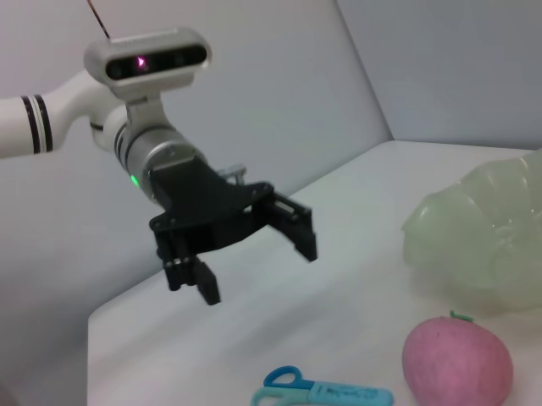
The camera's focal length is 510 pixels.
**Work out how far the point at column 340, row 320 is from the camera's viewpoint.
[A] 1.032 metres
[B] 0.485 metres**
B

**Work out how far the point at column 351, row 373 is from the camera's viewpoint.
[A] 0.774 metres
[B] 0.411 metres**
B

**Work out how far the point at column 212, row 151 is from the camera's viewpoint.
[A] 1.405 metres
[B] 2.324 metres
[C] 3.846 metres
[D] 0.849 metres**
D

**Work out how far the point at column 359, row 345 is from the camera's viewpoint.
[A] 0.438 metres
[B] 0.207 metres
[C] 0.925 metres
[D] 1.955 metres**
A

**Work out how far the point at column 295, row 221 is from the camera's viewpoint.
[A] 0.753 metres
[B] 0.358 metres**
B

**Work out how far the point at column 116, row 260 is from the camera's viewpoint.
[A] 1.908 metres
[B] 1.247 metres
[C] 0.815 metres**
C

